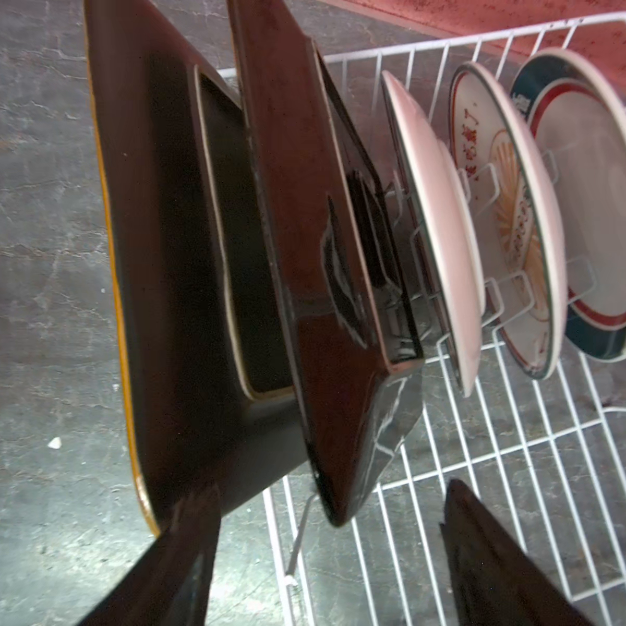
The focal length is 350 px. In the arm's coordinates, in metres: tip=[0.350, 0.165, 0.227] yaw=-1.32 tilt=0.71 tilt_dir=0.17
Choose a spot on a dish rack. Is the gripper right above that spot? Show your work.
Dish rack: at (578, 494)
Spot straight below the gripper: (322, 499)
Gap right in the picture ~ 0.237 m
Gap up in the picture ~ -0.054 m
Picture right, in the arm's axes = (cos(yaw), sin(yaw)) = (cos(-1.32), sin(-1.32)) = (0.248, -0.969)
Picture up, in the arm's axes = (-sin(yaw), cos(yaw)) = (0.969, 0.248)
Move = gap right * picture right + gap up * picture up = 0.237 * (0.248, -0.969) + (-0.054) * (0.969, 0.248) = (0.006, -0.243) m
New position = tip + move = (0.350, 0.165) + (0.006, -0.243) = (0.356, -0.078) m
Length of the move = sqrt(0.006**2 + (-0.243)**2) = 0.243 m
Lined up (within 0.02 m)? 0.243 >= 0.02, so no
